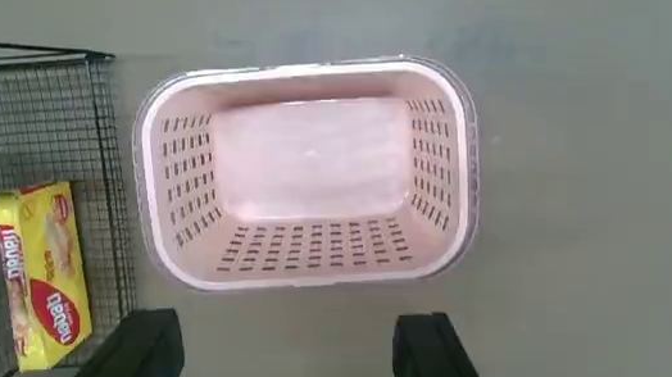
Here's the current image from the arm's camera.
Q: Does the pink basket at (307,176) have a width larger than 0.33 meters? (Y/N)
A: N.
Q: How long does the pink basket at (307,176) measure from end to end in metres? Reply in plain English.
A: Somewhere around 0.297 meters.
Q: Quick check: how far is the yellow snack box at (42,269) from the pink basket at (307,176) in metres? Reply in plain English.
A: Somewhere around 0.318 meters.
